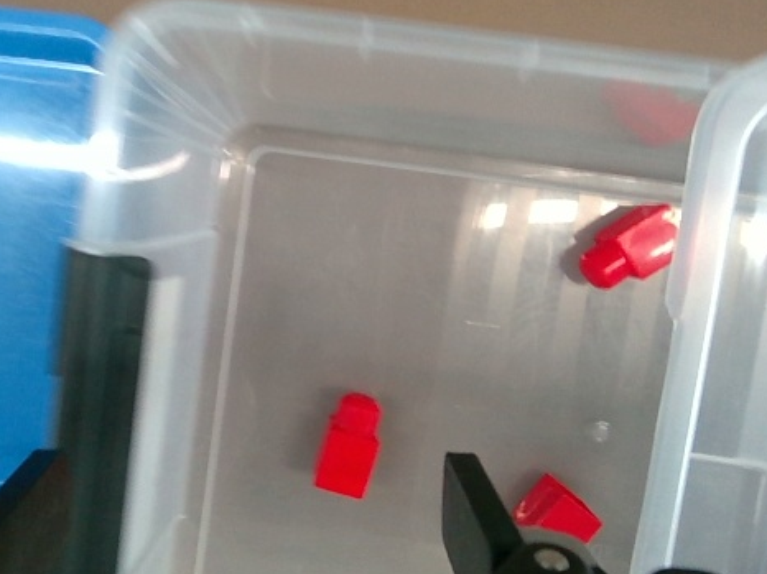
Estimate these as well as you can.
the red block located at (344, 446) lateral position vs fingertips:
4 centimetres right
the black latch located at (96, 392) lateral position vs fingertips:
7 centimetres left
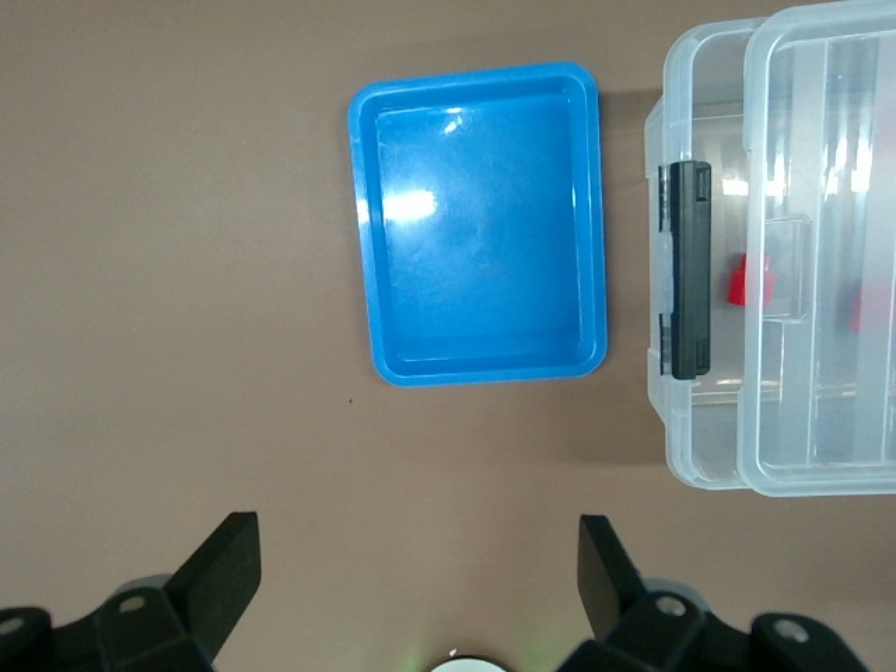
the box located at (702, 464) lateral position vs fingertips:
24 centimetres right
